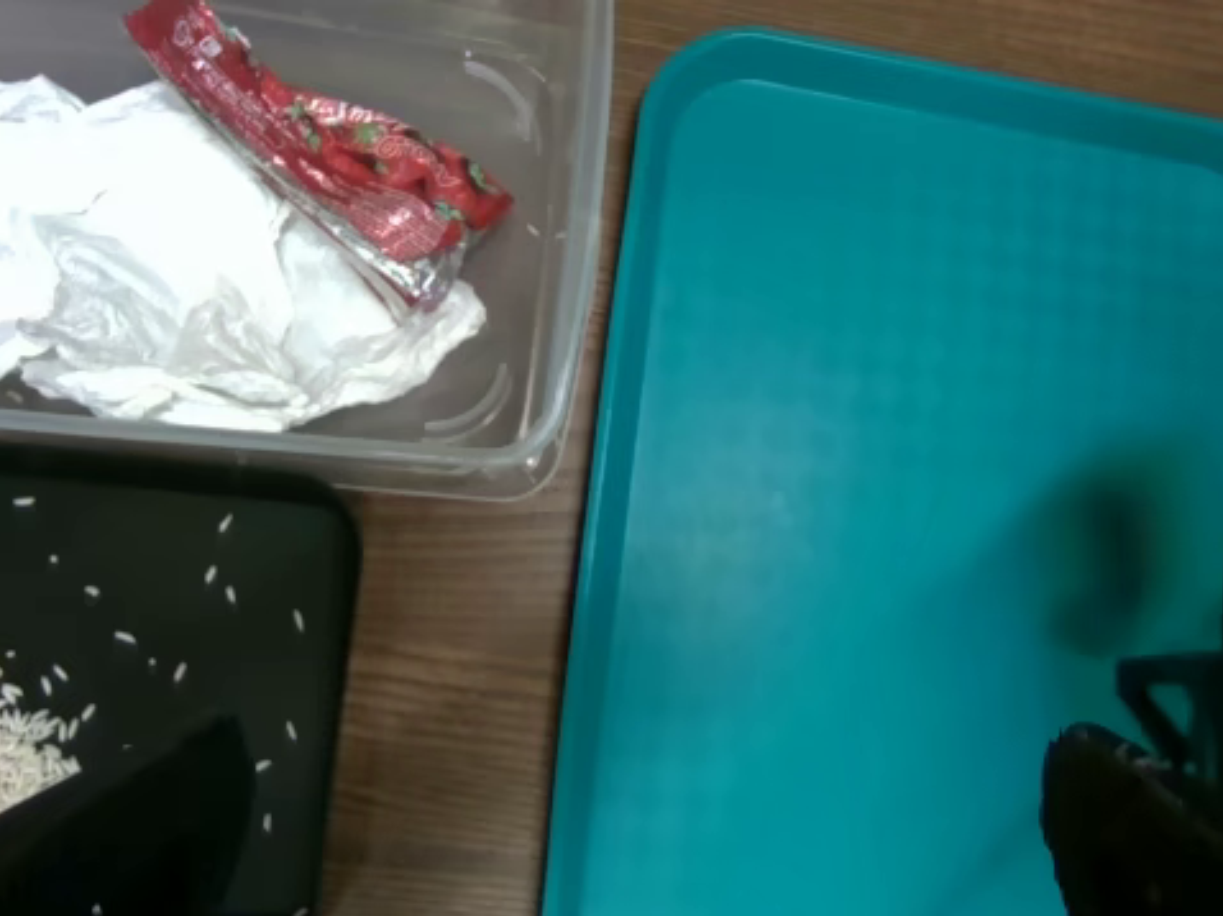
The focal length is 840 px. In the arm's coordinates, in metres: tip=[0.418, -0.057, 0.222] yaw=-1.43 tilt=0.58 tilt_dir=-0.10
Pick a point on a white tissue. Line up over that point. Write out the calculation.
White tissue: pixel (113, 267)
Spot straight below the gripper: (555, 615)
Error right in the picture ≈ -0.152 m
Error up in the picture ≈ 0.117 m
Picture right, in the arm's axes = (cos(yaw), sin(yaw)) = (cos(-1.43), sin(-1.43)) = (0.140, -0.990)
Picture up, in the arm's axes = (-sin(yaw), cos(yaw)) = (0.990, 0.140)
Move = error right × picture right + error up × picture up = -0.152 × (0.140, -0.990) + 0.117 × (0.990, 0.140) = (0.095, 0.167) m
New position = tip + move = (0.418, -0.057) + (0.095, 0.167) = (0.513, 0.110) m
Distance to move = √(0.095² + 0.167²) = 0.192 m
Lined up before the move (within 0.02 m)? 0.192 ≥ 0.02, so no
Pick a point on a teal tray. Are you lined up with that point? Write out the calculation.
Teal tray: pixel (942, 246)
Spot straight below the gripper: (555, 615)
Error right in the picture ≈ 0.160 m
Error up in the picture ≈ 0.155 m
Picture right, in the arm's axes = (cos(yaw), sin(yaw)) = (cos(-1.43), sin(-1.43)) = (0.140, -0.990)
Picture up, in the arm's axes = (-sin(yaw), cos(yaw)) = (0.990, 0.140)
Move = error right × picture right + error up × picture up = 0.160 × (0.140, -0.990) + 0.155 × (0.990, 0.140) = (0.176, -0.137) m
New position = tip + move = (0.418, -0.057) + (0.176, -0.137) = (0.594, -0.194) m
Distance to move = √(0.176² + (-0.137)²) = 0.223 m
Lined up (within 0.02 m)? 0.223 ≥ 0.02, so no
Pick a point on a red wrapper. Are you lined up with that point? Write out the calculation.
Red wrapper: pixel (402, 200)
Spot straight below the gripper: (555, 615)
Error right in the picture ≈ -0.057 m
Error up in the picture ≈ 0.143 m
Picture right, in the arm's axes = (cos(yaw), sin(yaw)) = (cos(-1.43), sin(-1.43)) = (0.140, -0.990)
Picture up, in the arm's axes = (-sin(yaw), cos(yaw)) = (0.990, 0.140)
Move = error right × picture right + error up × picture up = -0.057 × (0.140, -0.990) + 0.143 × (0.990, 0.140) = (0.134, 0.076) m
New position = tip + move = (0.418, -0.057) + (0.134, 0.076) = (0.552, 0.019) m
Distance to move = √(0.134² + 0.076²) = 0.154 m
Lined up (within 0.02 m)? 0.154 ≥ 0.02, so no
